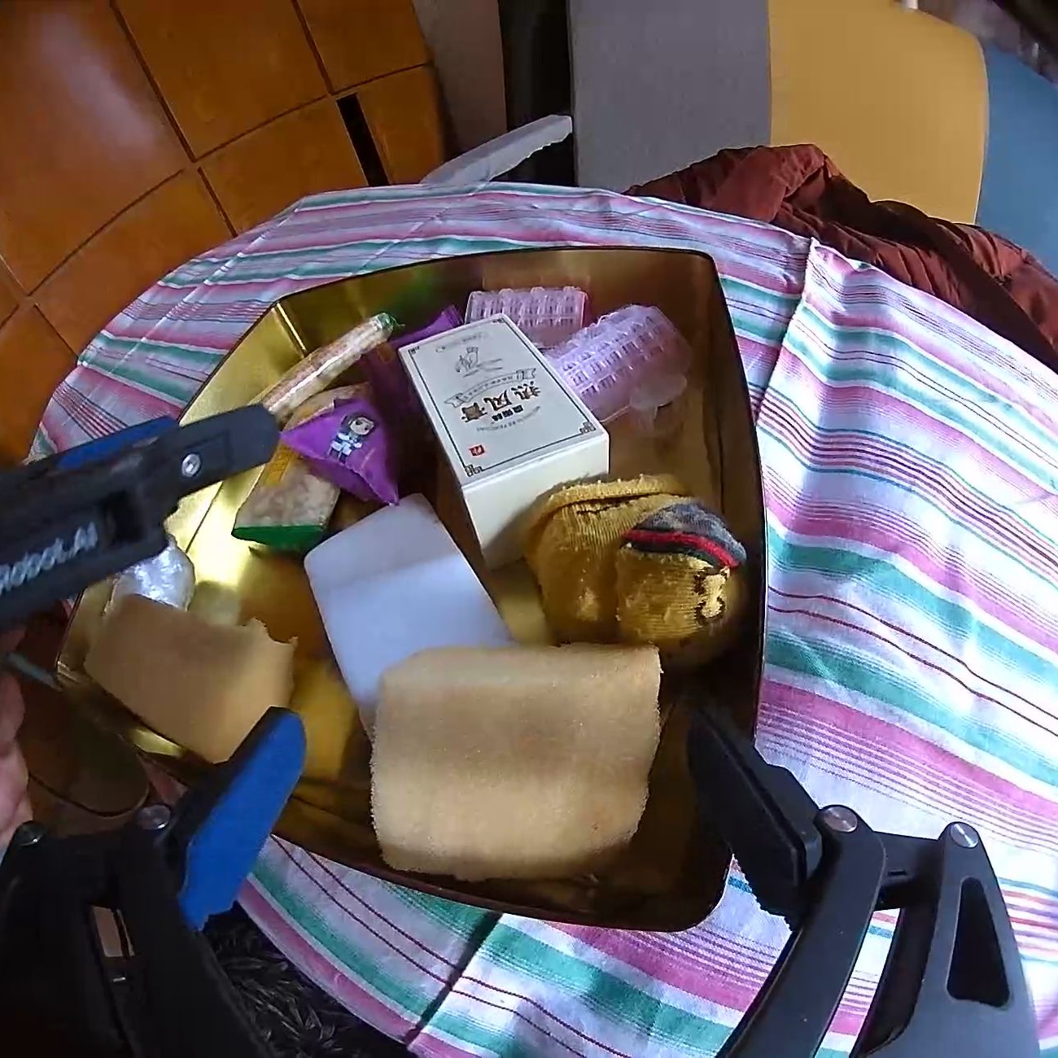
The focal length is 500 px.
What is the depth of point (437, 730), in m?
0.109
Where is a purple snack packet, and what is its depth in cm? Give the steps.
Location: (345, 442)
Edge pixels: (326, 480), (385, 420)
Size in the image = sqrt((385 - 326)^2 + (480 - 420)^2) = 84 px
Real size ≈ 3.5 cm
Distance = focal length * real size / size in the image = 500 * 3.5 / 84 = 20.8 cm
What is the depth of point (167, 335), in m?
0.454
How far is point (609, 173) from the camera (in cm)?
72.0
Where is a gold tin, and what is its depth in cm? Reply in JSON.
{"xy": [666, 883], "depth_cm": 13.0}
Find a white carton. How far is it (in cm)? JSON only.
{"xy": [518, 435], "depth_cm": 16.0}
